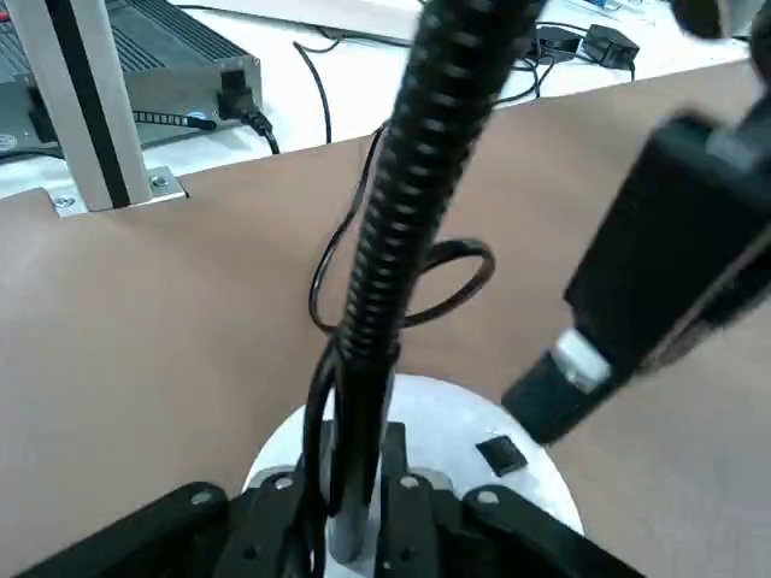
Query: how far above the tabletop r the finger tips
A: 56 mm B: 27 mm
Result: A
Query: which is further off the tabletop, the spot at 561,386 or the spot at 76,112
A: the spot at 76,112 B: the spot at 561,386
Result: B
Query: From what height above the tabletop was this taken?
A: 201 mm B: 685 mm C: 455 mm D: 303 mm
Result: A
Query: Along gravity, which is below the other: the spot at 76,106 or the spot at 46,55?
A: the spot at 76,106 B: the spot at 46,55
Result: A
